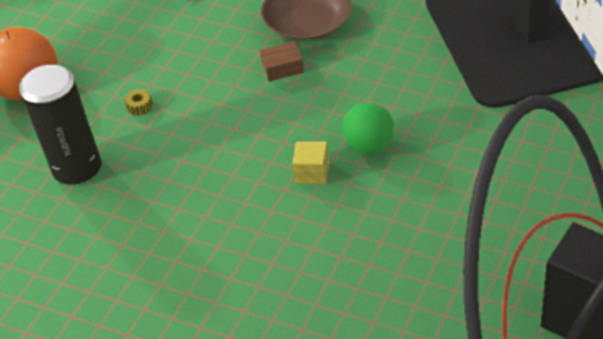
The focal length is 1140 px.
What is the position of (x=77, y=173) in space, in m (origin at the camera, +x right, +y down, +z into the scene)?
(-0.234, 0.004, 1.257)

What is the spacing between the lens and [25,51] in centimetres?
131.9

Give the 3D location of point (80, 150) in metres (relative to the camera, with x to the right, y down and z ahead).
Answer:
(-0.228, -0.020, 1.238)

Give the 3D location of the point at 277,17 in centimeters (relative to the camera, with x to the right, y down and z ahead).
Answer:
(-2.8, -18.8, 142.1)

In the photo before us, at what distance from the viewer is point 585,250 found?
1.012 m

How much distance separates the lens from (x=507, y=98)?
1.285 meters

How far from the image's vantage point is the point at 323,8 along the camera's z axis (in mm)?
1427

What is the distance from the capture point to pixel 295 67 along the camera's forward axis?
1349mm

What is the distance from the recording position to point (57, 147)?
4.019 feet

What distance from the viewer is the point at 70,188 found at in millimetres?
1272

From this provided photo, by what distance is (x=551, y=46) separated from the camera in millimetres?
1336

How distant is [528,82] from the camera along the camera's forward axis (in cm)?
129.9
